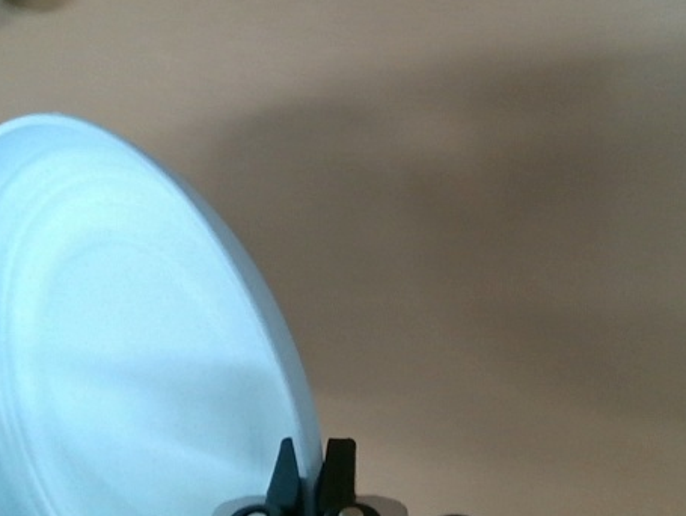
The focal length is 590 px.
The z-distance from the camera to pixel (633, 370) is 13.1 in.
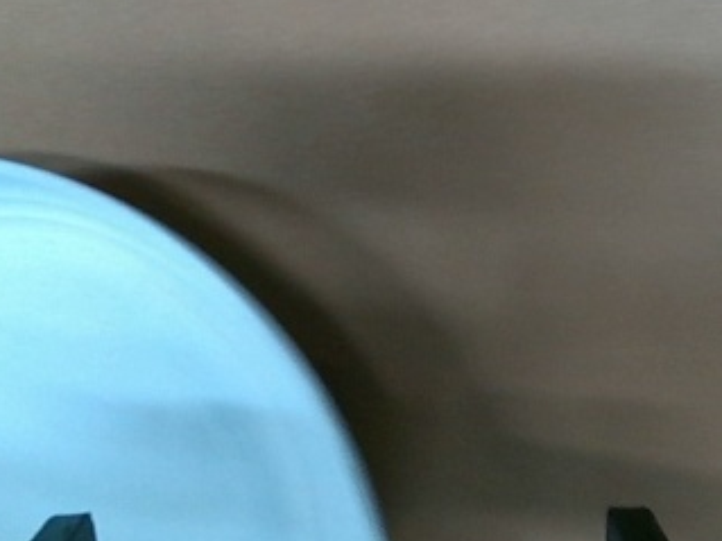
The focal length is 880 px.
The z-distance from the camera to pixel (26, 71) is 8.6 in.
